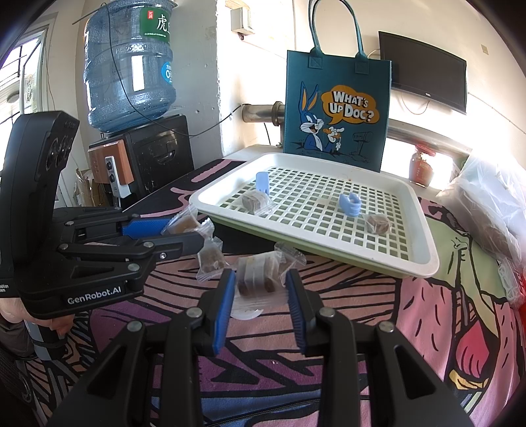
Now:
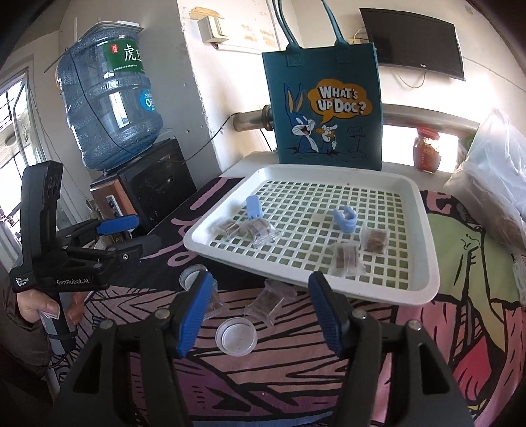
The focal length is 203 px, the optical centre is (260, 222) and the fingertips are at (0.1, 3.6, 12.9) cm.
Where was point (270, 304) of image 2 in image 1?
[280, 268]
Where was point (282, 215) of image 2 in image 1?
[288, 195]
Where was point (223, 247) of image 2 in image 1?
[233, 209]
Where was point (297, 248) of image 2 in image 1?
[304, 222]
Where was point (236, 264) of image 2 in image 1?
[249, 223]
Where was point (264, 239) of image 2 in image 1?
[272, 210]
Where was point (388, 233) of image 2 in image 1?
[389, 221]
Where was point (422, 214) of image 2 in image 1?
[419, 210]
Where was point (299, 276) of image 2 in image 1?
[315, 238]
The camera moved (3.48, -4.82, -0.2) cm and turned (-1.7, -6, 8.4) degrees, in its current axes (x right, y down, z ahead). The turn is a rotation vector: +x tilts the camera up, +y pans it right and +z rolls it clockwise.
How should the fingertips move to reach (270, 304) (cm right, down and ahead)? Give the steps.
In image 1: (280, 268)
Lens distortion: too large to triangulate
Depth by eye: about 19.3 cm
Right of the camera: about 1.0 cm
Down from the camera: about 8.4 cm
From the fingertips = (right, down, depth) - fingertips = (1.0, 8.4, 19.3) - (0.1, 3.6, 12.9) = (0.9, 4.8, 6.4) cm
Between the fingers? no
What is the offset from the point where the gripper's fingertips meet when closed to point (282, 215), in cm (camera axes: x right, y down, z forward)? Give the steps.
In image 1: (288, 195)
Lens distortion: small
Without the rotation = (288, 195) rotated by (1.7, 6, -8.4) degrees = (305, 183)
Shift in y = 183 - 215 = -32 px
Pixels from centre = 183 - 222 = -39 px
Depth = (focal length * move down - pixels from centre * move ahead) / shift = (203 * (-4.82) - (-39) * (-0.2)) / (-32) = (-978.46 - 7.8) / (-32) = -986.26 / (-32) = 30.8 cm
Right of the camera = (x - centre x) * depth / focal length = (282 - 260) * 30.8 / 203 = 3.3 cm
Down from the camera = (y - centre y) * depth / focal length = (215 - 222) * 30.8 / 203 = -1.1 cm
From the fingertips = (right, down, depth) - fingertips = (3.3, -1.1, 30.8) - (0.1, 3.6, 12.9) = (3.2, -4.7, 17.9) cm
Between the fingers? no
